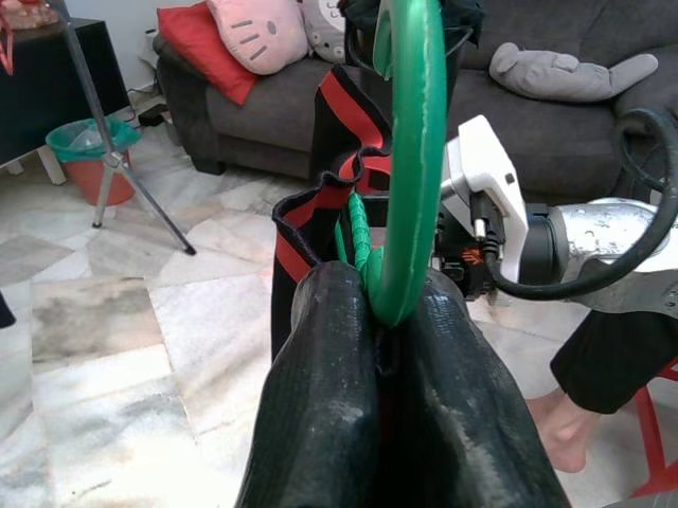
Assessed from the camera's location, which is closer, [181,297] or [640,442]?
[640,442]

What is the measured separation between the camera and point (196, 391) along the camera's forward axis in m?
0.994

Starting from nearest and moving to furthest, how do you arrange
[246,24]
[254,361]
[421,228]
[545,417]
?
[421,228] → [545,417] → [254,361] → [246,24]

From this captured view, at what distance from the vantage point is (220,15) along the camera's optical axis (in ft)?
4.531

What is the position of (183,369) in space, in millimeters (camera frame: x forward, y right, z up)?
(1032, -380, -283)

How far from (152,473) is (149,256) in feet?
2.214

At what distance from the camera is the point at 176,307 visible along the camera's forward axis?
3.865ft

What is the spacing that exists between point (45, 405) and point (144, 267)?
0.458m

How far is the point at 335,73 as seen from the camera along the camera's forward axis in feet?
0.660

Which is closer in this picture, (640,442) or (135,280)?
(640,442)

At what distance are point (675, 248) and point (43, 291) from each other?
139.9 cm

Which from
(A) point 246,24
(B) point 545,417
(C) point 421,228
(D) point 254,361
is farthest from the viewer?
(A) point 246,24

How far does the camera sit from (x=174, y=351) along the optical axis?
3.505 ft

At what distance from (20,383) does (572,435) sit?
1.170 m

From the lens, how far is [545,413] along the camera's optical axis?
79.3cm

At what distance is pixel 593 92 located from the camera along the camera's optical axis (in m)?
1.177

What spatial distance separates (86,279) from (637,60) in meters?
1.675

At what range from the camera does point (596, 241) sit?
0.810 ft

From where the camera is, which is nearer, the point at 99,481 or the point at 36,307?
the point at 99,481

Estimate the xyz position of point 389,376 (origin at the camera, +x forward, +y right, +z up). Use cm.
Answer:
(6.6, 0.8, -1.9)

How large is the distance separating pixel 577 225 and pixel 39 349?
3.991 ft

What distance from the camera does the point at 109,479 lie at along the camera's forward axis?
844 mm

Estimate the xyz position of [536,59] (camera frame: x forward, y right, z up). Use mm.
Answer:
(1192, 551, 545)
